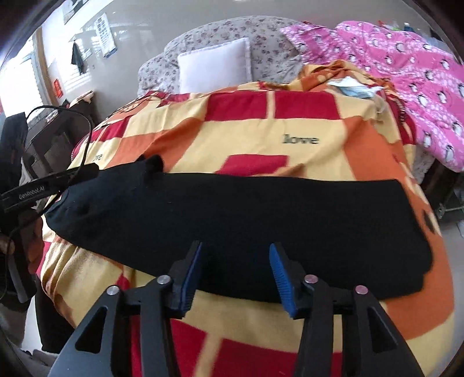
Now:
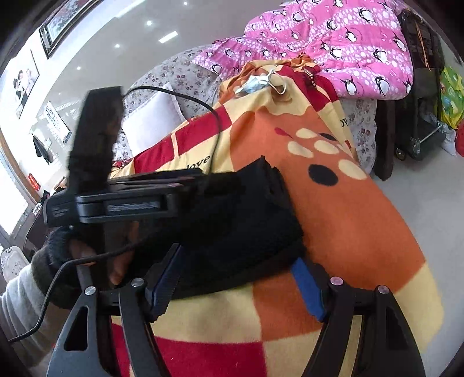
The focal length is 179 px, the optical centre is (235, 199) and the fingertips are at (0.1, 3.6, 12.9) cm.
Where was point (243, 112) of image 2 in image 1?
[355, 114]
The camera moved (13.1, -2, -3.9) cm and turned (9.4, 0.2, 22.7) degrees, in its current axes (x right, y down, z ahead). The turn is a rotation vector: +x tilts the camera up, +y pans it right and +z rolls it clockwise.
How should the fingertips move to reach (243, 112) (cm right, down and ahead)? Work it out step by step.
In image 1: (355, 114)
Lens distortion: too large to triangulate
Depth by eye ≈ 30.5 cm
Right of the camera ≈ 1.5 cm
Down from the camera ≈ -16.2 cm
From the fingertips = (right, down, depth) - fingertips = (1.5, -16.2, 30.5) - (0.1, 3.6, 12.9) = (1.4, -19.8, 17.6) cm
Between the fingers? no
